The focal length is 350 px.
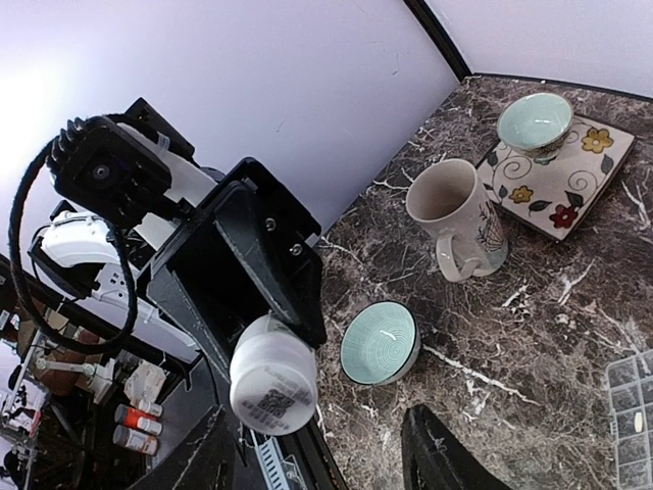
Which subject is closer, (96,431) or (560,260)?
(560,260)

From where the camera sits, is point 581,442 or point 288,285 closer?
point 288,285

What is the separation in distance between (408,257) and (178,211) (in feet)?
1.394

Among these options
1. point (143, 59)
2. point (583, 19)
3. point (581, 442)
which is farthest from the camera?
point (143, 59)

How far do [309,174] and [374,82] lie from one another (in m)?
0.248

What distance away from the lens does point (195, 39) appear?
0.538 metres

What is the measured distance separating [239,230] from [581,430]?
1.164ft

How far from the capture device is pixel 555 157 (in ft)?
1.364

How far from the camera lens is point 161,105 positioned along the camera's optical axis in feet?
1.856

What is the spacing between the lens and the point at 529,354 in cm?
32.5

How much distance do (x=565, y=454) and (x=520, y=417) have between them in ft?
0.219

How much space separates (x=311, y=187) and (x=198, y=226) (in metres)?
0.587

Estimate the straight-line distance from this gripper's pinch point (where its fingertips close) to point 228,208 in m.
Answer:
0.102

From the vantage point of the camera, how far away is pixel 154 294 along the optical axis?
15.7cm

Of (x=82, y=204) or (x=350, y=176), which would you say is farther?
(x=350, y=176)

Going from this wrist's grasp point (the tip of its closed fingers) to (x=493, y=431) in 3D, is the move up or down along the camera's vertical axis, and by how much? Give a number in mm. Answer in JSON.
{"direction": "down", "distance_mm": 145}

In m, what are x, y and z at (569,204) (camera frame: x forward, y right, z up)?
(0.366, 0.324, 0.053)

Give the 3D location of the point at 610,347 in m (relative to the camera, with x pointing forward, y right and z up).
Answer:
(0.259, 0.300, -0.104)

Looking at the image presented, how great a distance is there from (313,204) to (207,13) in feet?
1.481

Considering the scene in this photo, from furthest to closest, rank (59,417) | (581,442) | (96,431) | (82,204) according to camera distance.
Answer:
(96,431)
(59,417)
(581,442)
(82,204)

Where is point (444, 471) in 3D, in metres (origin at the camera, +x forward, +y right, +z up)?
(0.062, 0.028, -0.049)

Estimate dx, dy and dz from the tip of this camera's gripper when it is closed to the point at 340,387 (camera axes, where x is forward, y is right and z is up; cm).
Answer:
(38.9, 3.3, -15.5)

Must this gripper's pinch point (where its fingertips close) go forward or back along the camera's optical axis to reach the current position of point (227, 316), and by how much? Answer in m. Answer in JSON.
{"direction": "forward", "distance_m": 0.085}

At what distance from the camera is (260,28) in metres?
0.570

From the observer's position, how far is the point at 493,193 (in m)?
0.463

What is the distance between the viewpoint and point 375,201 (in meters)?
0.678

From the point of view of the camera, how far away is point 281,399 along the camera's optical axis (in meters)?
0.092
